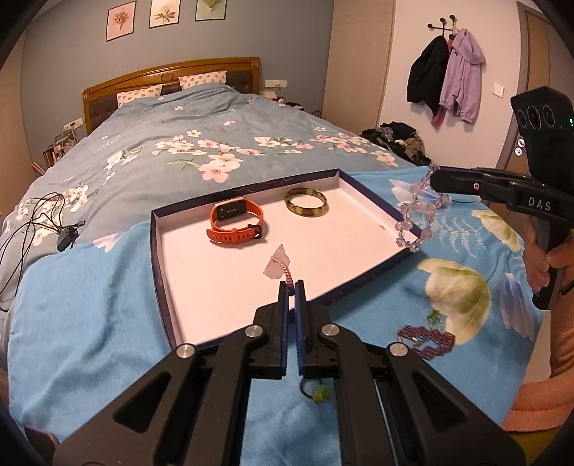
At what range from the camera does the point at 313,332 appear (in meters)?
0.080

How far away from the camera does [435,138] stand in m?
1.330

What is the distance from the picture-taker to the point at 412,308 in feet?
0.644

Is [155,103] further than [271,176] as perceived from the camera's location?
Yes

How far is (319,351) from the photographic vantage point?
0.071 m

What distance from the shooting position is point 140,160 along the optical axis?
491 millimetres

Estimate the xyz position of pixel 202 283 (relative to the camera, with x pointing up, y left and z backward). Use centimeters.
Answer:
(-5.2, 8.6, -20.3)

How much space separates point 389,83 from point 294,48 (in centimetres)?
110.6

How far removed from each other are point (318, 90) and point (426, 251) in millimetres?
2628

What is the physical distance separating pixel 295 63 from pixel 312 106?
0.605 meters

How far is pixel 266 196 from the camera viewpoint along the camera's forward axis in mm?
311

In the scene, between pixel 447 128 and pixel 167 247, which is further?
pixel 447 128

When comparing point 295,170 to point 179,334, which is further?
point 295,170

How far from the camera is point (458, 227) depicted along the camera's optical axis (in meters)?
0.315

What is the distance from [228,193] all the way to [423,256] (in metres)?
0.273

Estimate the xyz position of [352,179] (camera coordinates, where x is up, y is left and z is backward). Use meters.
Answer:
(0.084, -0.101, -0.339)

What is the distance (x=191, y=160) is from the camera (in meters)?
0.506
